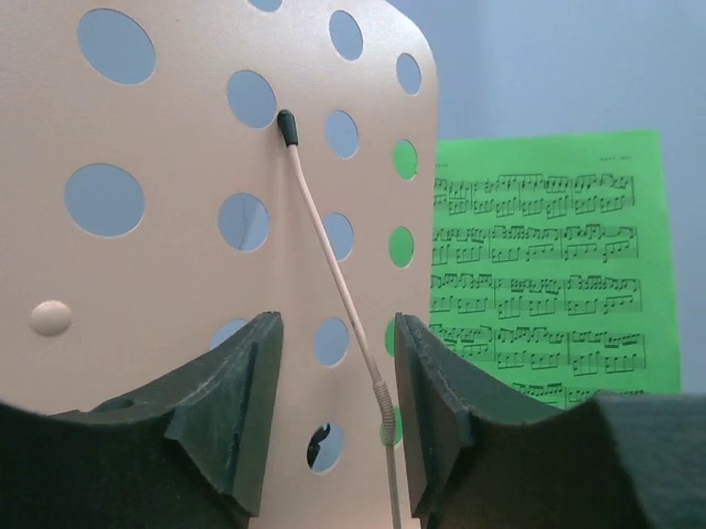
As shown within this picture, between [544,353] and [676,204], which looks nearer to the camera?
[544,353]

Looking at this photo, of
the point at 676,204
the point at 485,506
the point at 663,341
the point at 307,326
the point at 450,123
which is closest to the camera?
the point at 485,506

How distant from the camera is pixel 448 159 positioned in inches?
15.17

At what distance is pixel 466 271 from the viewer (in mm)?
362

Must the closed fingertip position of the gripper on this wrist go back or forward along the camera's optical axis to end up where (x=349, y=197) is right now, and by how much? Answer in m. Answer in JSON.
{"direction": "forward", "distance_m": 0.027}

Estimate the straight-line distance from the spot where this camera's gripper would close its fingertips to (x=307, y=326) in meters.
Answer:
0.017

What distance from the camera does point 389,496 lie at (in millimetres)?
194

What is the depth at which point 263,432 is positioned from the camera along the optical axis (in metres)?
0.126

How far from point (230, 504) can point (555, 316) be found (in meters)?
0.308

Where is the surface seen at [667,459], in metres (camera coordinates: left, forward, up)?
(-0.023, 0.031, -0.014)

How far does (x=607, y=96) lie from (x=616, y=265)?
306mm

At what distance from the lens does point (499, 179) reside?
1.225 feet

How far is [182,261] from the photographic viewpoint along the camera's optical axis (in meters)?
0.129

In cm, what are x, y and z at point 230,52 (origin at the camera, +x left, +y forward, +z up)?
(4.1, 13.9, 7.1)

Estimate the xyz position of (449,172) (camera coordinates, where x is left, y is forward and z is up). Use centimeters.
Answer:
(-8.2, 38.2, 8.6)

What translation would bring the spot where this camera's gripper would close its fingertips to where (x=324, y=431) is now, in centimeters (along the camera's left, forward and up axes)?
(0.6, 2.0, -4.5)

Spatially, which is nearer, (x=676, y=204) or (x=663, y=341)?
(x=663, y=341)

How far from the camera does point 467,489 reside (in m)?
0.064

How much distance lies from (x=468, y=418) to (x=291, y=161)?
0.117 meters

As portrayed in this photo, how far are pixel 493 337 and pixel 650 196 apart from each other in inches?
6.66

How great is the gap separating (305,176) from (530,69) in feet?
1.748

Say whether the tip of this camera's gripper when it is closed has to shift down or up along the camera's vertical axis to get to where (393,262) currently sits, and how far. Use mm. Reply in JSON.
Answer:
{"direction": "up", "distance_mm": 22}

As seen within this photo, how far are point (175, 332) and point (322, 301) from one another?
0.186ft

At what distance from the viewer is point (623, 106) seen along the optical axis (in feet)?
1.715

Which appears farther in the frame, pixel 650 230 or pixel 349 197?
pixel 650 230

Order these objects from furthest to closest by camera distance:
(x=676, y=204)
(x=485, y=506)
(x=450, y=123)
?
(x=450, y=123) → (x=676, y=204) → (x=485, y=506)

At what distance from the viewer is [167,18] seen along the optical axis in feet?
0.411
